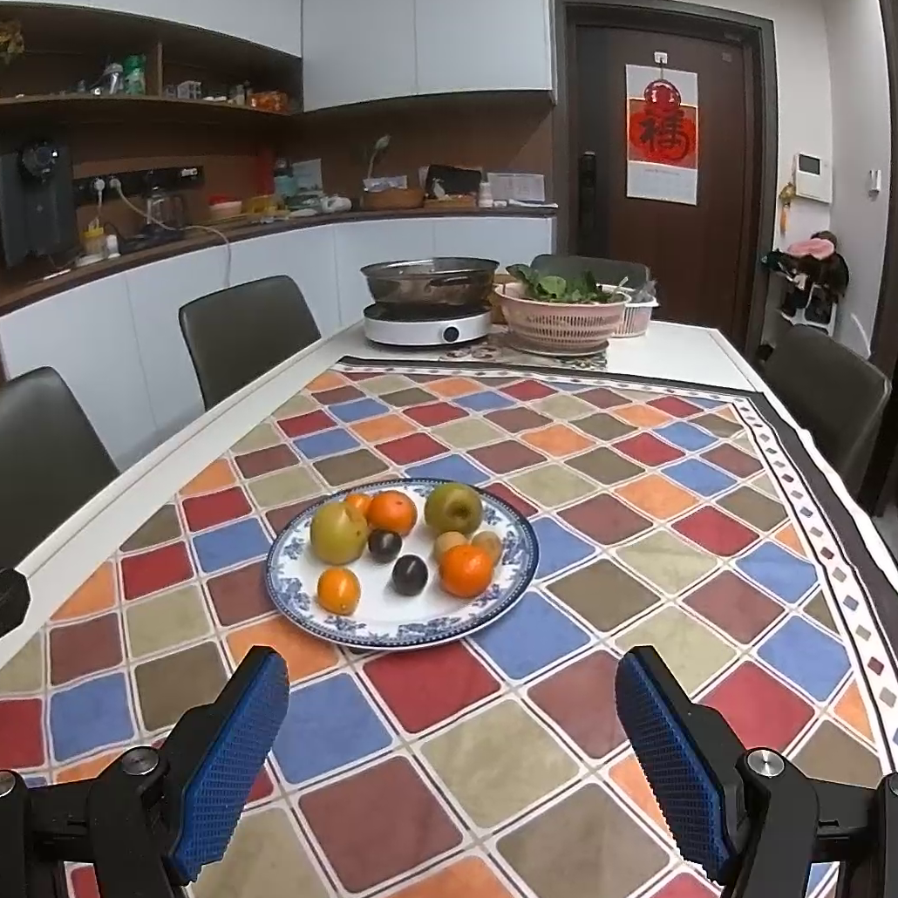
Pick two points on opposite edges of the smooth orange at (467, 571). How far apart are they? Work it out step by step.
Actual span ≈ 3.9 cm
Edge pixels: (438, 571), (493, 571)
Apparent span = 493 − 438 = 55 px
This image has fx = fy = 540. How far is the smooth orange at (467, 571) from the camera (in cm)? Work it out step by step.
Depth = focal length × actual span / apparent span = 540 × 3.9 / 55 = 38.3 cm
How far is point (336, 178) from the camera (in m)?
2.11
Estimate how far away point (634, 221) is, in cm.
211.7
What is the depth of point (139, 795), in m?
0.07
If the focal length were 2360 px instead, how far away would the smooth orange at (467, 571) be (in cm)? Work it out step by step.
Depth = focal length × actual span / apparent span = 2360 × 3.9 / 55 = 167.3 cm
